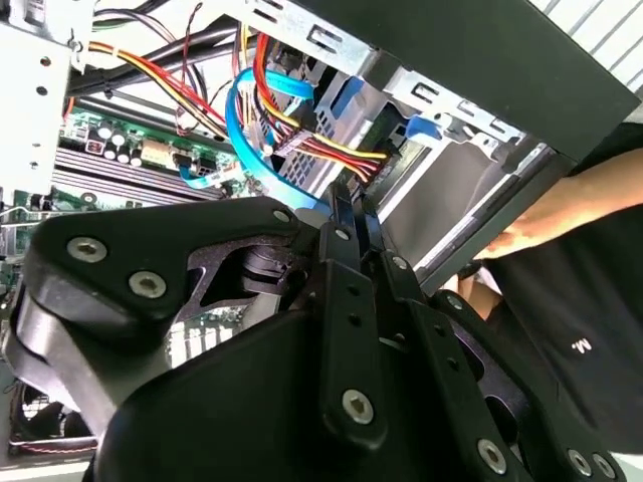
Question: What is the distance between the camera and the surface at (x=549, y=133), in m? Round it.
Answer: About 0.18 metres

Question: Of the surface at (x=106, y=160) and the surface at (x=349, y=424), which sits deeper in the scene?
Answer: The surface at (x=106, y=160)

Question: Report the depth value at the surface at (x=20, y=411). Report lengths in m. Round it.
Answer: About 0.33 metres

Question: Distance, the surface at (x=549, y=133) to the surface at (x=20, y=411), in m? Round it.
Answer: About 0.44 metres

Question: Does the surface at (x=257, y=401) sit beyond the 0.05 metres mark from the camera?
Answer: Yes

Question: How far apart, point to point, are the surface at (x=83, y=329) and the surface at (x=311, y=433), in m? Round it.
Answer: About 0.04 metres

